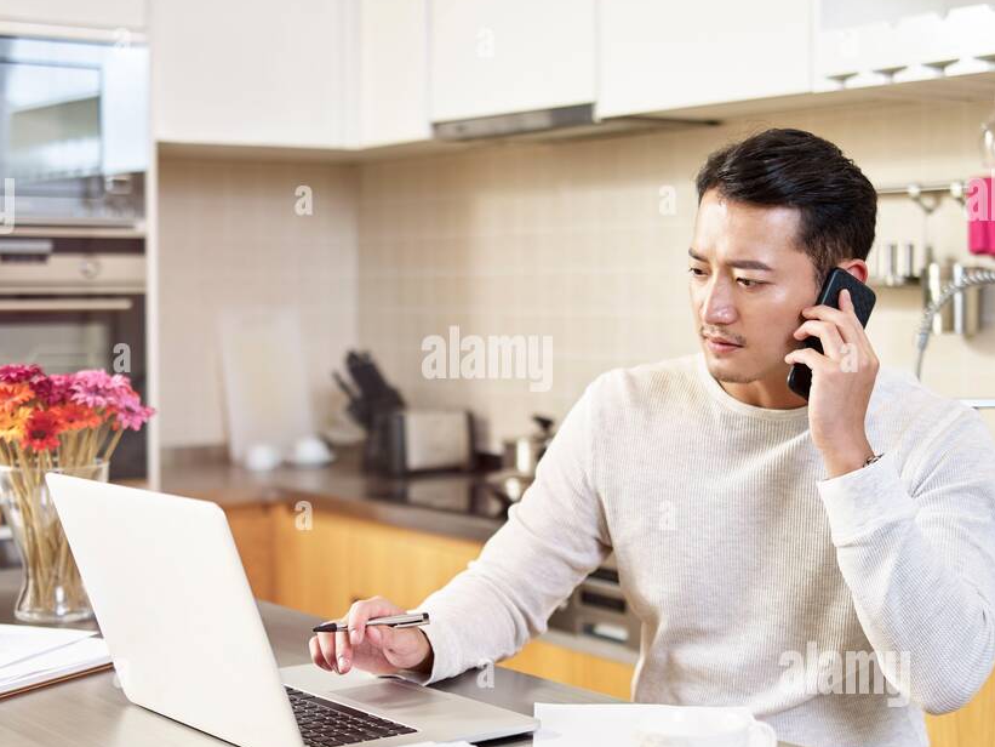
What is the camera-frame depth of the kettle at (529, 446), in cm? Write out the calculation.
Edges: (544, 414), (513, 474)
True size across the view ≈ 15.1 cm
Size in pixels = sqrt((544 - 513)^2 + (474 - 414)^2) = 68 px
Focal length ≈ 1630 px
Distance from the camera = focal length * true size / size in pixels = 1630 * 15.1 / 68 = 362.0 cm
